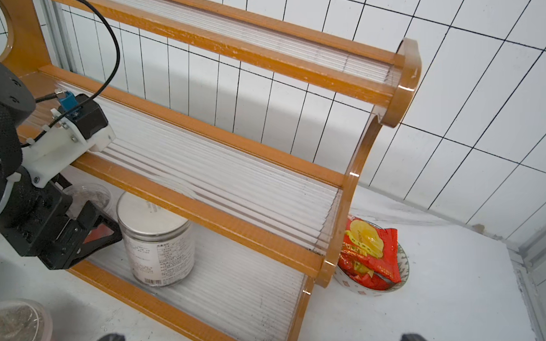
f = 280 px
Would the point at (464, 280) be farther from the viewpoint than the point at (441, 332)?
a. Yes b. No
a. Yes
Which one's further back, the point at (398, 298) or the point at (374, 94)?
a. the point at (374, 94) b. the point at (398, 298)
b. the point at (398, 298)
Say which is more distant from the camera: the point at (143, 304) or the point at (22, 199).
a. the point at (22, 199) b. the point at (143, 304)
b. the point at (143, 304)
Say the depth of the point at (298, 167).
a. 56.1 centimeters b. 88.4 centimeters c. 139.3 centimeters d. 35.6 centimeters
d. 35.6 centimeters
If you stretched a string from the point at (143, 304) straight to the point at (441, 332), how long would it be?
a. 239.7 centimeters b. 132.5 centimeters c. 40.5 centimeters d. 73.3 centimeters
c. 40.5 centimeters
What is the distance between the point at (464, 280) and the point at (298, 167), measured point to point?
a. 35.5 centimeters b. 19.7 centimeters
a. 35.5 centimeters
